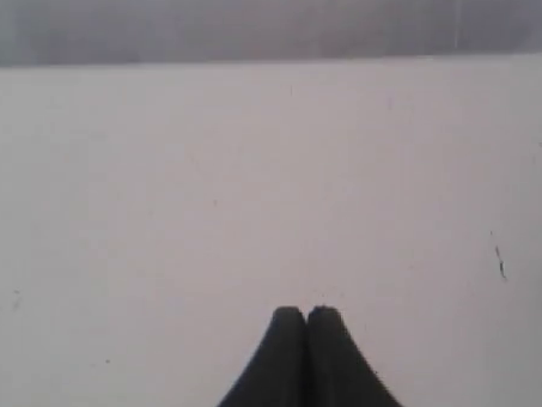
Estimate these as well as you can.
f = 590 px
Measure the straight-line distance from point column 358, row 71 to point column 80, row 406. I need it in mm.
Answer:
Approx. 407 millimetres.
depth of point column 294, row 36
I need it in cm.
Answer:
Approx. 63.8 centimetres.
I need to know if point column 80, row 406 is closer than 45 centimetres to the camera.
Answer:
Yes.
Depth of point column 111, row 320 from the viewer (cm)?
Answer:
Approx. 40.2 centimetres.
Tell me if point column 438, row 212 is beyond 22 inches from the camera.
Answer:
No.
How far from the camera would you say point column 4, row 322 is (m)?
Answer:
Approx. 0.411 metres.
